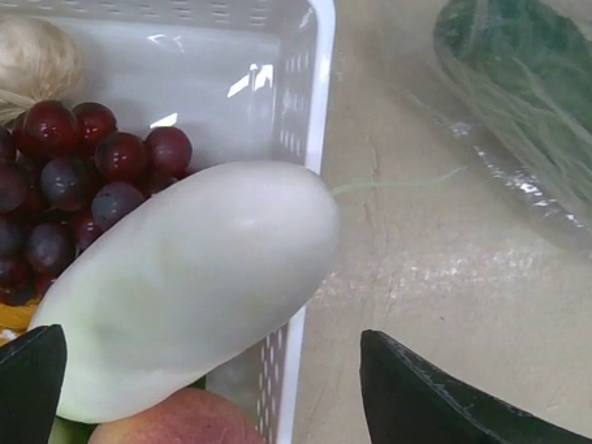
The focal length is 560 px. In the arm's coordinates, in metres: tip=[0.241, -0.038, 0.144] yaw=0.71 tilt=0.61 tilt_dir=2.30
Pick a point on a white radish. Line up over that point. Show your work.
White radish: pixel (202, 271)
Where the gripper would land: (214, 316)
Gap right in the image ≈ -0.003 m
Gap up in the image ≈ 0.013 m
Image right, in the arm's axes = (cos(yaw), sin(yaw)) = (cos(0.71), sin(0.71)) = (0.758, 0.652)
Image up, in the arm's axes = (-sin(yaw), cos(yaw)) = (-0.652, 0.758)
Move = gap right * image right + gap up * image up = -0.003 * (0.758, 0.652) + 0.013 * (-0.652, 0.758) = (-0.011, 0.008) m
Target = tip + move = (0.241, -0.038) + (-0.011, 0.008) = (0.230, -0.030) m
Distance to move = sqrt((-0.011)^2 + 0.008^2) = 0.014 m
Lined up already (within 0.02 m)? 0.014 < 0.02, so yes
